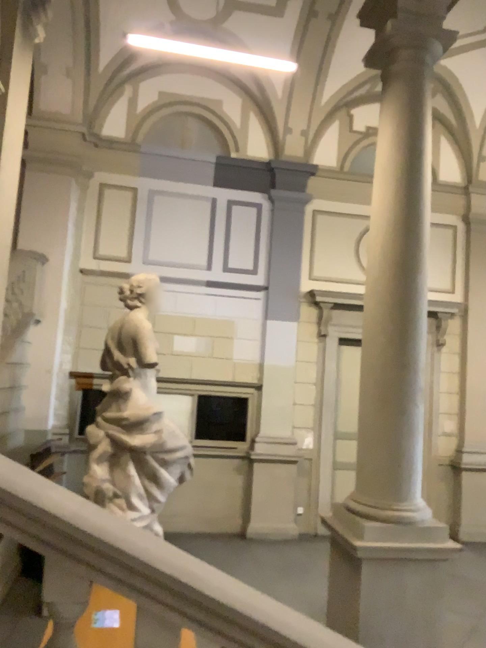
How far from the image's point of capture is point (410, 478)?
436 cm

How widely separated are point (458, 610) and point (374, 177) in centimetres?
363

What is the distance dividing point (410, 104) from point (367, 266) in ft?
4.70

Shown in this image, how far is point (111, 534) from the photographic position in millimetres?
1507

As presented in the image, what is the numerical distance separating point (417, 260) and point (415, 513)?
2.06 metres

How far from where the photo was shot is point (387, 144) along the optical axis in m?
4.68

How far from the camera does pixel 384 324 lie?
448cm

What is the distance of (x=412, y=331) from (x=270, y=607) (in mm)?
3150

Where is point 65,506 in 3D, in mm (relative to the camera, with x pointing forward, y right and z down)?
(1516, -507, 524)

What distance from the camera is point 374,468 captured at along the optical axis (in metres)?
4.38

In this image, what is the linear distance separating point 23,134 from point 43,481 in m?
3.63

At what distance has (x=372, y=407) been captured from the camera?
14.6 ft

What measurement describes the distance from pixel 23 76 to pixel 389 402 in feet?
12.8

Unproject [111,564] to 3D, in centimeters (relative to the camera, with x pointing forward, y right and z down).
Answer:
(149, -37, 68)

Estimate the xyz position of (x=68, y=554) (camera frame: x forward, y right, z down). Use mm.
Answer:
(1500, -495, 654)

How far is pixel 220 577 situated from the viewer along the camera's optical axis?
1.61 meters

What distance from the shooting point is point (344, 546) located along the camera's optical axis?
442 cm

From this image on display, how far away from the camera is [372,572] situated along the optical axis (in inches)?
163
